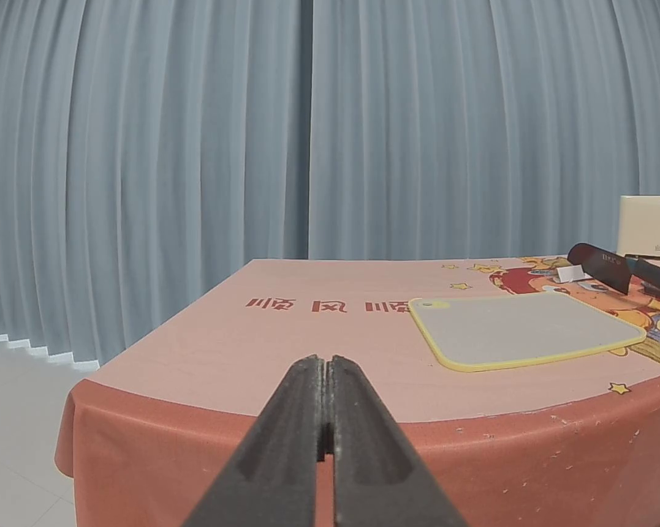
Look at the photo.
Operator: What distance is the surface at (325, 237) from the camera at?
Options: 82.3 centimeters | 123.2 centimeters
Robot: 123.2 centimeters
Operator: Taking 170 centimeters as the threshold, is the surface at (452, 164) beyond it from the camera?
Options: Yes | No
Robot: No
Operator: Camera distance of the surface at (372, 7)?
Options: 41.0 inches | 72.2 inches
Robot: 41.0 inches
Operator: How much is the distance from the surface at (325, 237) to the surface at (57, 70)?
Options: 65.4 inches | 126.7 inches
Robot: 65.4 inches
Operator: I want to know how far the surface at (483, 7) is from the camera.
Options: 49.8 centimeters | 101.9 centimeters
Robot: 101.9 centimeters
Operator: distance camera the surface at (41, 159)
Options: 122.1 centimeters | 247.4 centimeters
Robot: 122.1 centimeters
